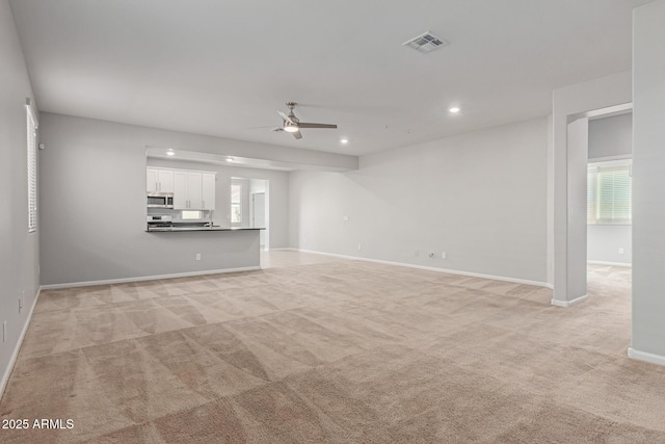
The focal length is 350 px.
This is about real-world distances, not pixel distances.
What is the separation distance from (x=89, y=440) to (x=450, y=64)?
14.2 ft

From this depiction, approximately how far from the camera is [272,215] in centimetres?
1194

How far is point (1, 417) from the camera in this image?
6.74 feet

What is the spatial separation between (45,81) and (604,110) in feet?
22.5

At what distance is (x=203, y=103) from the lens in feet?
16.9

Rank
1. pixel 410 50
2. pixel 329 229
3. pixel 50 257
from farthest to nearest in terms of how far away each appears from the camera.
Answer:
pixel 329 229 > pixel 50 257 > pixel 410 50

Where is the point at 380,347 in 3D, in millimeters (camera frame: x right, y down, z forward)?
(435, 1131, 3160)

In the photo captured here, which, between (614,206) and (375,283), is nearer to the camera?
(375,283)

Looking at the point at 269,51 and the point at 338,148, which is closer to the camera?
the point at 269,51

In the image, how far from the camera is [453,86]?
4.51 metres

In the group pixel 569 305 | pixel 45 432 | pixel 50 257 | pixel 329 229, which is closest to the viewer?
pixel 45 432

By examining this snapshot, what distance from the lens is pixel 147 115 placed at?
582 cm

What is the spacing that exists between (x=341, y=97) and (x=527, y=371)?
391cm

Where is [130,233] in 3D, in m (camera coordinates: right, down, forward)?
(-3.66, 0.21, 6.36)

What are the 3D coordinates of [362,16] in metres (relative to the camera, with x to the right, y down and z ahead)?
(0.25, -1.71, 2.92)

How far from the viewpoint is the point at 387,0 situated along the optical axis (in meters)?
2.71

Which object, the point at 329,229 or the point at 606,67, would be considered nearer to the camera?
the point at 606,67

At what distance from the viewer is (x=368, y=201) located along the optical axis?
9.37 metres

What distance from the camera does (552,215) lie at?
5.83m

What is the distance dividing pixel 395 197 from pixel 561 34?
5506 mm

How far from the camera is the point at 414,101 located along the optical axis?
5094 millimetres

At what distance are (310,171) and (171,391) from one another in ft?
30.1

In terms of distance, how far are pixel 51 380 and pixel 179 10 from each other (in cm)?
297
